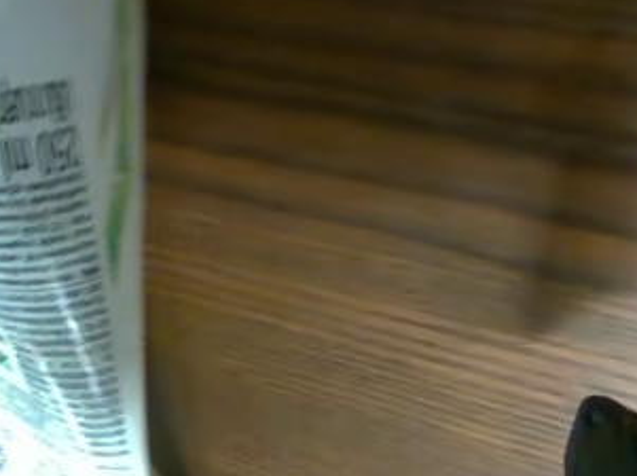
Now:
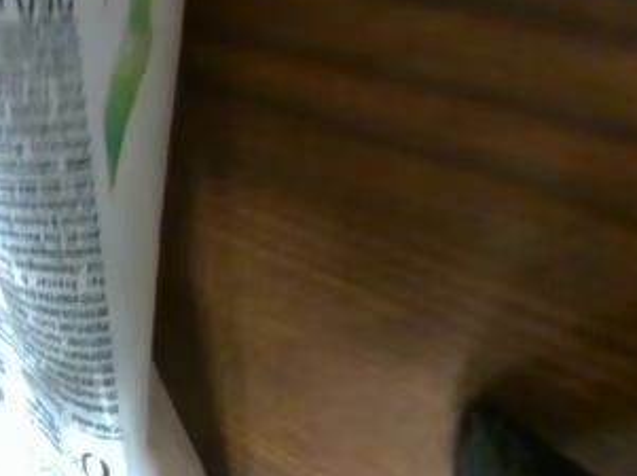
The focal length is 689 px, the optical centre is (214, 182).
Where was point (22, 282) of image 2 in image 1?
[46, 367]
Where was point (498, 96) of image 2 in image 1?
[375, 176]
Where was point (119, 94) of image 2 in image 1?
[114, 216]
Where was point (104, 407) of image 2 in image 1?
[117, 452]
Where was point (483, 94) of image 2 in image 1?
[364, 175]
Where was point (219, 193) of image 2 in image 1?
[163, 260]
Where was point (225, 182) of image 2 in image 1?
[167, 251]
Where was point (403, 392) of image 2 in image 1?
[328, 395]
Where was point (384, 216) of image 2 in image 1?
[300, 266]
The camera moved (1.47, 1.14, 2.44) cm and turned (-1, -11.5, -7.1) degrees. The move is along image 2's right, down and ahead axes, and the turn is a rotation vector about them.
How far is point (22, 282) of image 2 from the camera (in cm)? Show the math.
Match in image 1: (46, 367)
Lens distortion: small
Without the rotation = (46, 367) rotated by (1, 11.5, 7.1) degrees = (168, 336)
Parallax in x = 168 − 22 = 146 px
Pixels from centre = 168 − 214 = -46 px
Depth = (focal length × move right − pixels from centre × move ahead) ÷ parallax = (689 × 1.47 − (-46) × 2.44) ÷ 146 = (1012.83 − (-112.24)) ÷ 146 = 1125.07 ÷ 146 = 7.7 cm
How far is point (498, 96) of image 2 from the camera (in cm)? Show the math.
Match in image 1: (375, 176)
Lens distortion: small
Without the rotation = (375, 176) rotated by (1, 11.5, 7.1) degrees = (530, 193)
Parallax in y = 193 − 96 = 97 px
Pixels from centre = 193 − 182 = 11 px
Depth = (focal length × move down − pixels from centre × move ahead) ÷ parallax = (689 × 1.14 − 11 × 2.44) ÷ 97 = (785.46 − 26.84) ÷ 97 = 758.62 ÷ 97 = 7.8 cm
